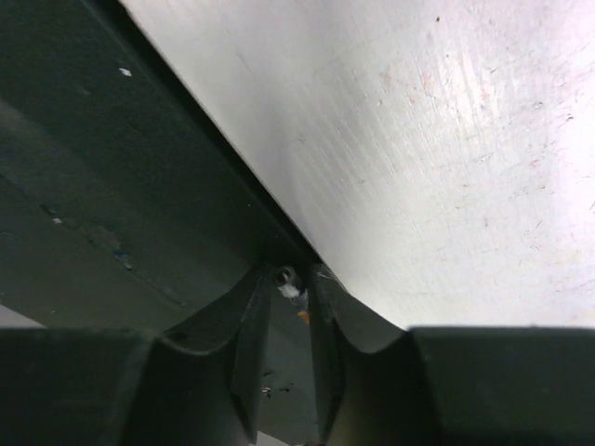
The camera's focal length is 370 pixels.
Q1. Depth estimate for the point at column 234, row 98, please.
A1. 0.097 m.

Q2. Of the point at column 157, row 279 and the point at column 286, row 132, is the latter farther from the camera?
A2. No.

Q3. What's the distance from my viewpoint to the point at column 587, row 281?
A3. 0.158 m.

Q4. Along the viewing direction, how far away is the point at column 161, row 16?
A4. 0.083 m.

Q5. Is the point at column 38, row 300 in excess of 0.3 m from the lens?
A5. No.

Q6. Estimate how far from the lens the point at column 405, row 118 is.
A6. 0.102 m.

